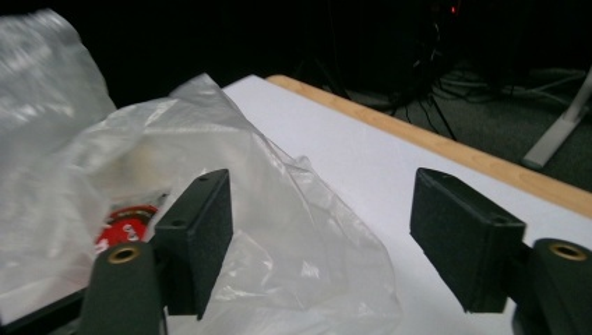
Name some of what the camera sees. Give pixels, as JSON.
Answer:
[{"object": "bag", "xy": [279, 231]}]

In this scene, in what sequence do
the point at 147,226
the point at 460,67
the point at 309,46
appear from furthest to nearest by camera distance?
the point at 460,67 > the point at 309,46 > the point at 147,226

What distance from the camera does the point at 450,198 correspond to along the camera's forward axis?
0.080 m

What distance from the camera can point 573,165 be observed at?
115.3 centimetres

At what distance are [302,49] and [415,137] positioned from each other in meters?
1.162

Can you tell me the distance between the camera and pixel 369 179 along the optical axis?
313 mm

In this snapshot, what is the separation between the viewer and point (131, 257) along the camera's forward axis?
62mm

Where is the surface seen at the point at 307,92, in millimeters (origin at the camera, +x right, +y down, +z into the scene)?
(20, -118, 482)

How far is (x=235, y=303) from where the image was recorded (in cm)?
21.8

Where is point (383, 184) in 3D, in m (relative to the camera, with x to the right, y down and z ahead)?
(0.088, 0.018, 0.305)

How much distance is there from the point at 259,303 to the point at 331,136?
21.9 cm

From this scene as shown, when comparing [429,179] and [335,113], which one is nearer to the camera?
[429,179]

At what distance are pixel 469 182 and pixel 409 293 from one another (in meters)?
0.135

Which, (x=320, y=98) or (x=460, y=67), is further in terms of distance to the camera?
(x=460, y=67)

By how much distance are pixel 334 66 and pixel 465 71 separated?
0.845 metres

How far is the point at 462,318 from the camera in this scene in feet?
0.681

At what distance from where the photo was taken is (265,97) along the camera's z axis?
46.3 centimetres

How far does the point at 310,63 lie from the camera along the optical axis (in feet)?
4.713
